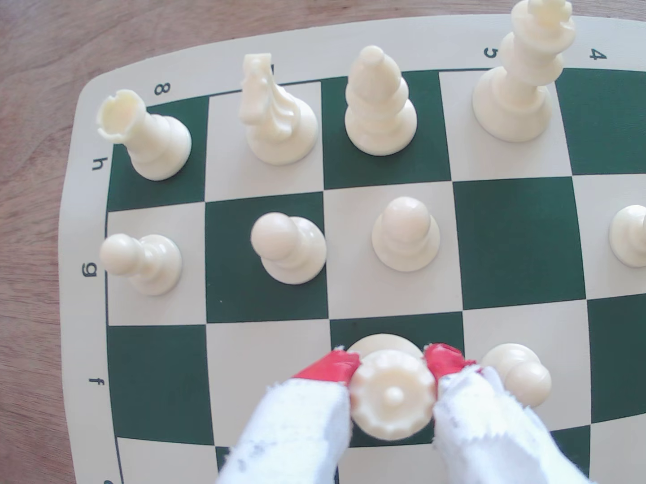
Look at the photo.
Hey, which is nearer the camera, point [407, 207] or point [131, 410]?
point [407, 207]
